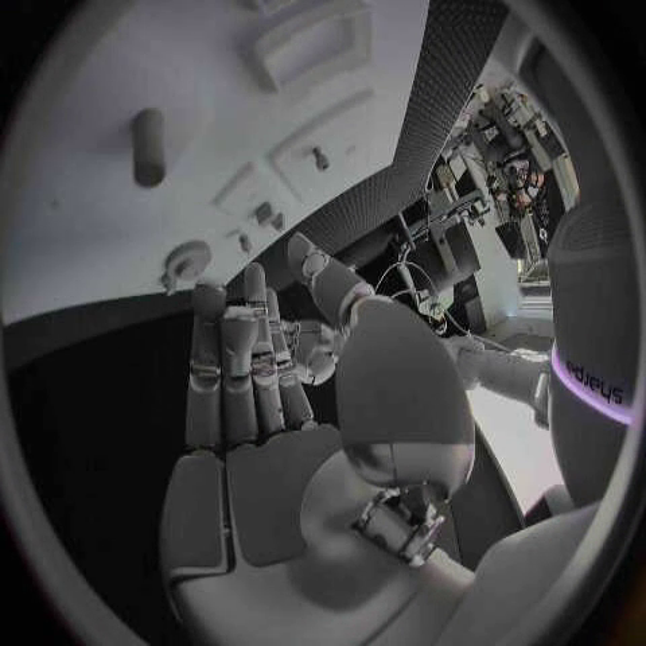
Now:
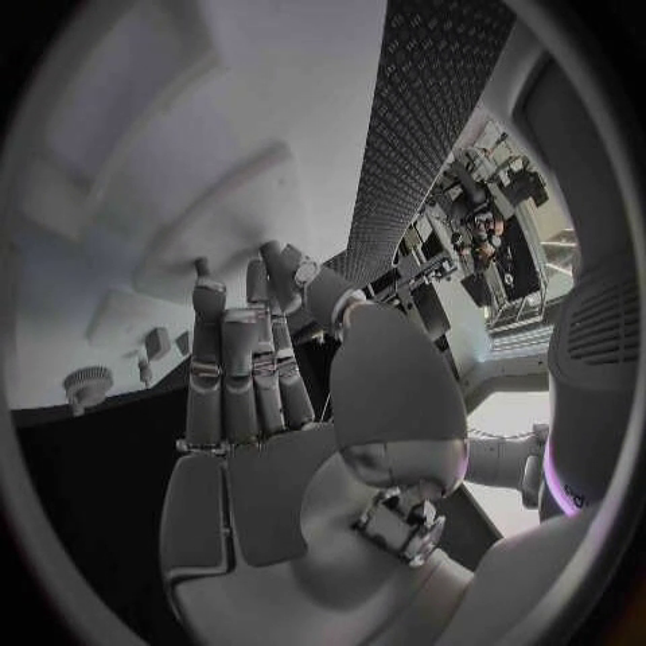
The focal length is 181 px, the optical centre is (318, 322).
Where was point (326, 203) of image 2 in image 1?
[383, 125]
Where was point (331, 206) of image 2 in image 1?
[386, 127]
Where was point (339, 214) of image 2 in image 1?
[390, 134]
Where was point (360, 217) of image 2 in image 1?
[402, 138]
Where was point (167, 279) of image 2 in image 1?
[289, 158]
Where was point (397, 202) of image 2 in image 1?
[429, 130]
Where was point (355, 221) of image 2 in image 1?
[399, 141]
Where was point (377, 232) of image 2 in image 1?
[414, 153]
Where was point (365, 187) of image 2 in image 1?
[406, 117]
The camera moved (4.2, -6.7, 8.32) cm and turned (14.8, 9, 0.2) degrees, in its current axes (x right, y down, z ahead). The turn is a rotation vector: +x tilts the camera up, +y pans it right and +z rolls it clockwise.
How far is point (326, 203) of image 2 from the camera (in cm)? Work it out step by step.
Same point in image 1: (383, 125)
Lens distortion: too large to triangulate
Depth by eye ≈ 13.3 cm
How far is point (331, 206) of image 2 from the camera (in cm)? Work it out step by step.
Same point in image 1: (386, 127)
Lens distortion: too large to triangulate
Depth by eye ≈ 13.9 cm
